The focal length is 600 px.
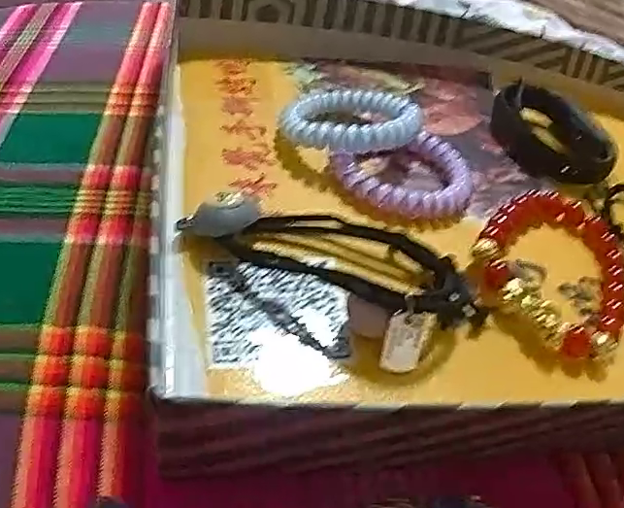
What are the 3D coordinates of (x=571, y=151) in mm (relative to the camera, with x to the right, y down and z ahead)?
(126, -54, 271)

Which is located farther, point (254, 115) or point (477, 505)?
point (254, 115)

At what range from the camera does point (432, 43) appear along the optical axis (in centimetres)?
30.3

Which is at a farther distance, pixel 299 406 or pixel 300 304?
pixel 300 304

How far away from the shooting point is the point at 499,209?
0.210 metres

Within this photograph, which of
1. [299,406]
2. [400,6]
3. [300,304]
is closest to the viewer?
[299,406]

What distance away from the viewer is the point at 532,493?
0.459 feet

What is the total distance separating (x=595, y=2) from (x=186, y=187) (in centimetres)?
92.8

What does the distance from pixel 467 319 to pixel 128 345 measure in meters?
0.097

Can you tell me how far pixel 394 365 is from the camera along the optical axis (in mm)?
156

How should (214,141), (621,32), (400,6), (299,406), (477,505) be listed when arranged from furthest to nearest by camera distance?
(621,32) > (400,6) > (214,141) > (477,505) > (299,406)

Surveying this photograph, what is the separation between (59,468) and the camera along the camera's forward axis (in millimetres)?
122

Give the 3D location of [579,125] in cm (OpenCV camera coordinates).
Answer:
(13.0, -6.6, 26.7)

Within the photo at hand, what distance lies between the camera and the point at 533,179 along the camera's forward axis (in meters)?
0.243

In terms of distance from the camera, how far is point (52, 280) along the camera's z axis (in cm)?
16.2

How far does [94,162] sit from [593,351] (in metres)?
0.181

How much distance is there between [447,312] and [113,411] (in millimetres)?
97

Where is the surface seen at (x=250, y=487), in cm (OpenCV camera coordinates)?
(-1.4, 5.3, 12.8)

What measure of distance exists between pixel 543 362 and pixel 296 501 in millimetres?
89

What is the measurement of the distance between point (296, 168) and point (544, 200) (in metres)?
0.097

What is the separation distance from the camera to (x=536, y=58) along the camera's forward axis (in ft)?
1.035

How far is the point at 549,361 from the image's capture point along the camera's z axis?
171 mm

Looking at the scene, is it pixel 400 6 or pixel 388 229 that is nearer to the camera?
pixel 388 229
